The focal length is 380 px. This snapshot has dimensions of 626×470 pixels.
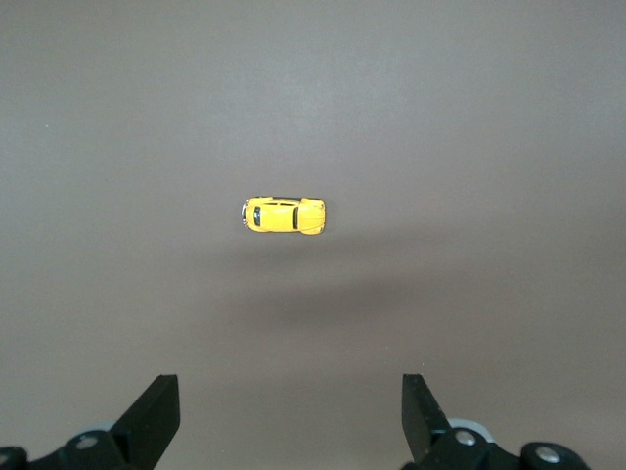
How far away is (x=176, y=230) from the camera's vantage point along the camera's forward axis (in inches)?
20.51

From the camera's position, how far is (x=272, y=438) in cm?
58.9

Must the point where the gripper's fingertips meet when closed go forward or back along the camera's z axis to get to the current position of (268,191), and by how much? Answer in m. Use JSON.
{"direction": "forward", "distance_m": 0.344}

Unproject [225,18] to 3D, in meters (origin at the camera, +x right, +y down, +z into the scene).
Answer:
(-0.111, -0.271, 0.462)

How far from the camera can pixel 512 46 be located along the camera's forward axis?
1.527 ft

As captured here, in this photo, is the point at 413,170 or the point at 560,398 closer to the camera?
the point at 413,170

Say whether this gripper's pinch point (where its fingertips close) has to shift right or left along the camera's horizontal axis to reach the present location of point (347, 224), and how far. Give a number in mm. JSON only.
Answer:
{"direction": "right", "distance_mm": 53}

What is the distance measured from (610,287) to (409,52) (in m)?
0.430

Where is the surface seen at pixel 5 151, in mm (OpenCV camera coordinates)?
(-412, -117, 499)

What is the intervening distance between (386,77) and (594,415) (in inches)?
23.12

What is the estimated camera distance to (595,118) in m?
0.483

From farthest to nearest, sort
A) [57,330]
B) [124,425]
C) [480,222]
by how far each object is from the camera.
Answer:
[57,330]
[480,222]
[124,425]

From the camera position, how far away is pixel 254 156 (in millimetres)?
498

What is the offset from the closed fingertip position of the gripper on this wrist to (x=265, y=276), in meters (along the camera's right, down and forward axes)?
(-0.061, -0.010, 0.370)

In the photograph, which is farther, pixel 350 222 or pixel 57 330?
pixel 57 330

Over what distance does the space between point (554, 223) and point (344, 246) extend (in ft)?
0.941

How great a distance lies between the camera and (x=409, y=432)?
0.456ft

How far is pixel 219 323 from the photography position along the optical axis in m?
0.550

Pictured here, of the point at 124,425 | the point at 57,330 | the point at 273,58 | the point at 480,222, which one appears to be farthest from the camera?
the point at 57,330

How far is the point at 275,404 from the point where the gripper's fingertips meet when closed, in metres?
0.458

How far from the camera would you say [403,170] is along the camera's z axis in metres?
0.500

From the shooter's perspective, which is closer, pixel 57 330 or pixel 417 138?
pixel 417 138

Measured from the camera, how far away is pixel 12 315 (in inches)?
21.60

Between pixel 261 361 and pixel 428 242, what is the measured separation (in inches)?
11.74

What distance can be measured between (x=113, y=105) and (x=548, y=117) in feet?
1.836

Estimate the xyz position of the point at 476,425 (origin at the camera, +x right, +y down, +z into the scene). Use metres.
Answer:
(0.239, 0.276, 0.559)

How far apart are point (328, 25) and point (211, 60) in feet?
0.494
